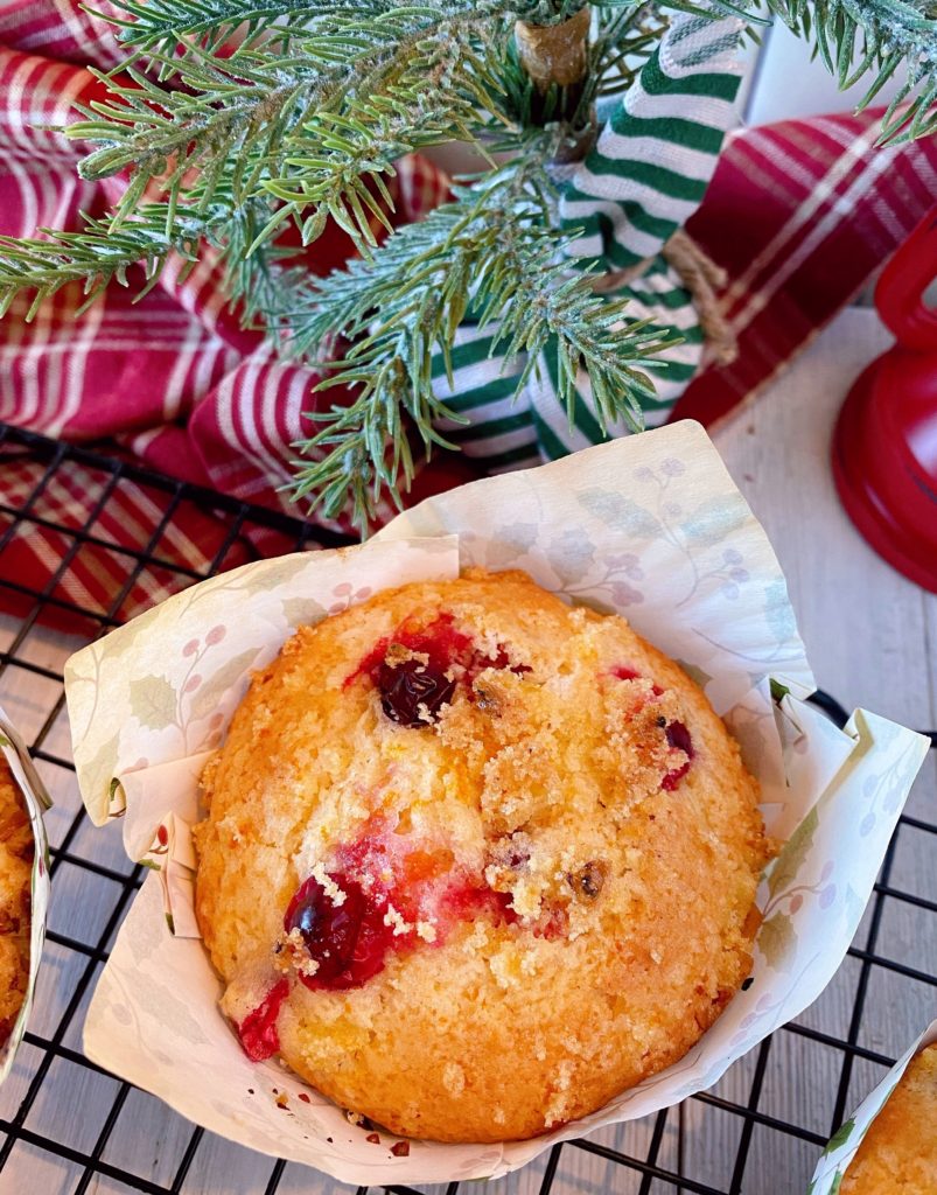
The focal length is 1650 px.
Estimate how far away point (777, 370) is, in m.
0.292
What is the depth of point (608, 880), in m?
0.206
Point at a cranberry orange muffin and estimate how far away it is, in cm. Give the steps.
Location: (479, 860)
Endpoints: (196, 837), (755, 880)
Span in pixels = √((755 - 196)² + (880 - 837)²) = 561 px
Physical span ≈ 7.1 cm
Distance = focal length · physical span / span in pixels = 1650 · 7.1 / 561 = 20.9 cm
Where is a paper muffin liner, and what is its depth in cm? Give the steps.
Location: (580, 553)
Endpoints: (119, 936), (801, 643)
Span in pixels = √((801 - 119)² + (936 - 643)²) = 742 px
Physical span ≈ 9.9 cm
Distance = focal length · physical span / span in pixels = 1650 · 9.9 / 742 = 22.0 cm
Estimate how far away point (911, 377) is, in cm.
26.5
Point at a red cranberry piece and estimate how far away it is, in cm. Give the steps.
Location: (340, 934)
Endpoints: (310, 878), (361, 984)
Span in pixels = √((361 - 310)² + (984 - 878)²) = 118 px
Physical span ≈ 1.4 cm
Distance = focal length · physical span / span in pixels = 1650 · 1.4 / 118 = 19.6 cm
